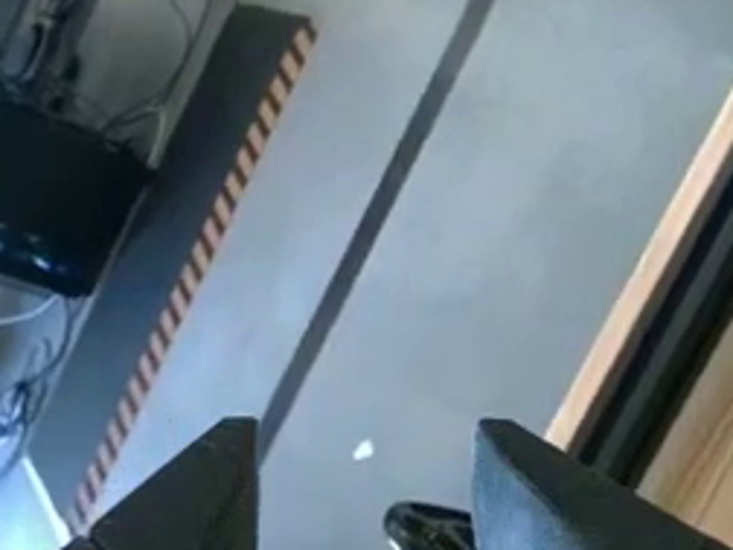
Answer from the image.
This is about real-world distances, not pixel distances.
Judging from the image, how far is the spot at pixel x=216, y=91 from the spot at pixel x=431, y=242?
Roughly 1.10 metres.
I'm wondering how far the spot at pixel x=62, y=74 is from the spot at pixel x=437, y=280.
Estimated: 1.71 metres.
Can you tell how far the spot at pixel x=431, y=242 is from the camera?
Depth: 1.80 metres.
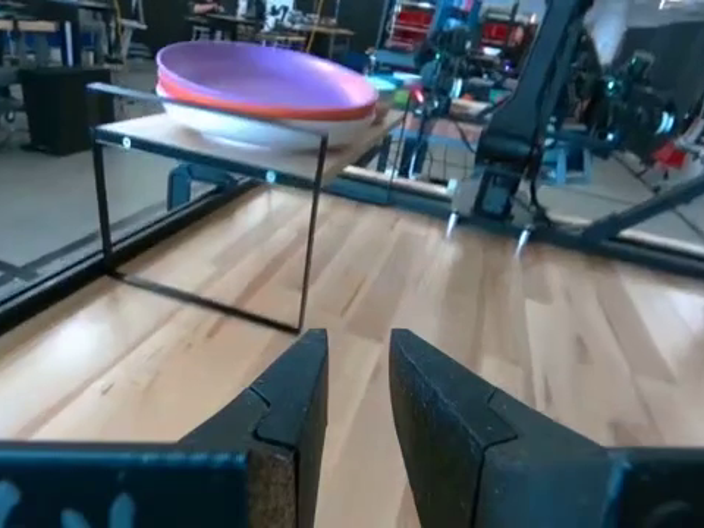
Judging from the image, how far is the spot at pixel x=629, y=223 from the spot at pixel x=294, y=154?
Roughly 0.56 metres.
I'm wondering how far the spot at pixel x=380, y=289 is from the spot at pixel x=270, y=31.
Estimated: 4.57 metres.
Can you tell how far the spot at pixel x=270, y=31 is from the camera?
Depth: 4.43 metres.
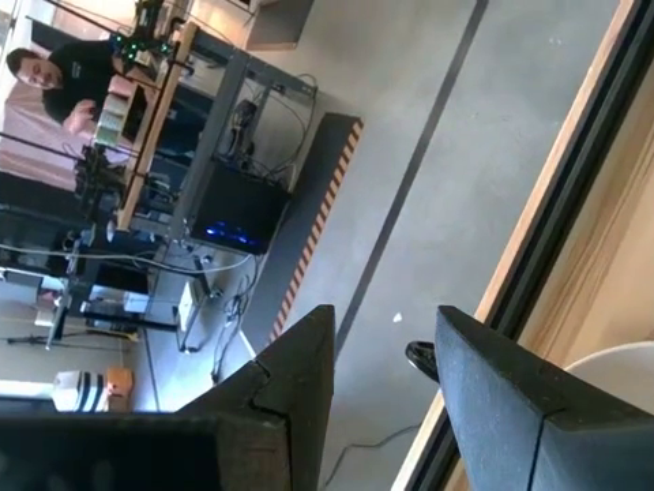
Judging from the image, how far is the spot at pixel x=455, y=146 from the spot at pixel x=266, y=291?
Roughly 1.55 metres.
I'm wondering how far the spot at pixel x=534, y=63 is from the spot at pixel x=90, y=296.
Estimated: 3.10 metres.
Can you tell how far the spot at pixel x=455, y=146 is from the camera?
Depth: 1.71 metres.
